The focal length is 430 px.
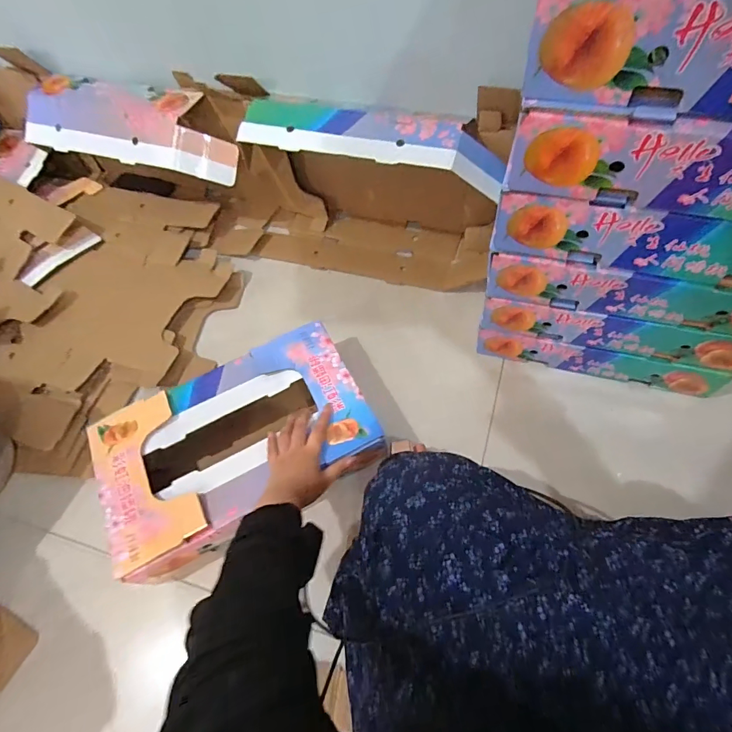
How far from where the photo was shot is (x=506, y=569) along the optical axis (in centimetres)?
41.5

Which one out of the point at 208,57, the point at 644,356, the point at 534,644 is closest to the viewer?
the point at 534,644

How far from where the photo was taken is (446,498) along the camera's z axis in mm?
450

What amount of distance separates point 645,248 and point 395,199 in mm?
588

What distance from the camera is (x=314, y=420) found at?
0.657m

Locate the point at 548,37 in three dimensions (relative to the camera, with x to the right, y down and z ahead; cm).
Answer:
(14.6, -26.1, 32.3)

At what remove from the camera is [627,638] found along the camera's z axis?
1.245ft

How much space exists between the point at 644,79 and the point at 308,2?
2.699 ft

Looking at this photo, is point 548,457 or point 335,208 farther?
point 335,208

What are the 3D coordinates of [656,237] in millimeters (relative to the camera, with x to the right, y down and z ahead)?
(327, -144, 446)

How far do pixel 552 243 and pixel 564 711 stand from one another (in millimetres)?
478

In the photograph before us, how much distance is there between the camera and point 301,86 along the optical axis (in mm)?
957

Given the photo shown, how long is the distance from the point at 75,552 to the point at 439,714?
0.597 m

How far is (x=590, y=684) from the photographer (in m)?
0.372

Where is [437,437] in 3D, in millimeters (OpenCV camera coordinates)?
(124, 121, 715)

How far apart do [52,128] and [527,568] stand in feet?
3.882

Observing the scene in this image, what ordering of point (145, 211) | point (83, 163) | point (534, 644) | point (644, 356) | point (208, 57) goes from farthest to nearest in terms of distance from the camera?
point (83, 163)
point (145, 211)
point (208, 57)
point (644, 356)
point (534, 644)

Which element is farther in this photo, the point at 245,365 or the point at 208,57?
the point at 208,57

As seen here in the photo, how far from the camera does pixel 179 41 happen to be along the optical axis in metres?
0.898

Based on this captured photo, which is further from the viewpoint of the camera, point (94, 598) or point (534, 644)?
point (94, 598)

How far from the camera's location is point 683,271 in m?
0.469

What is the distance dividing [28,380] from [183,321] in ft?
0.903

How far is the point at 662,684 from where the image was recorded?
0.362 meters
